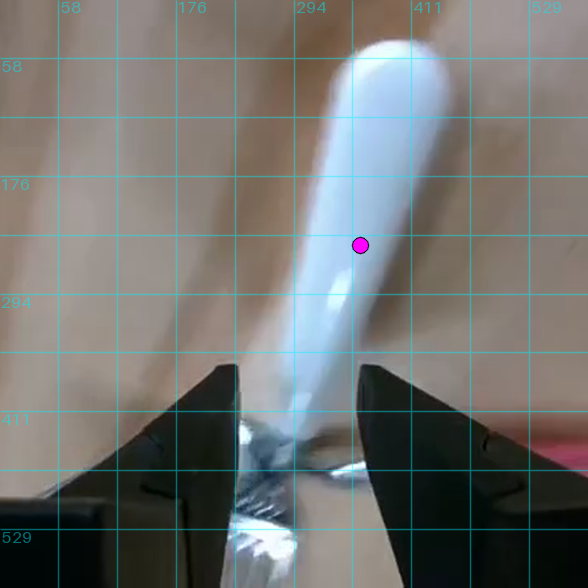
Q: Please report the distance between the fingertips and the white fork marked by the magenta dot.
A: 3.2 centimeters
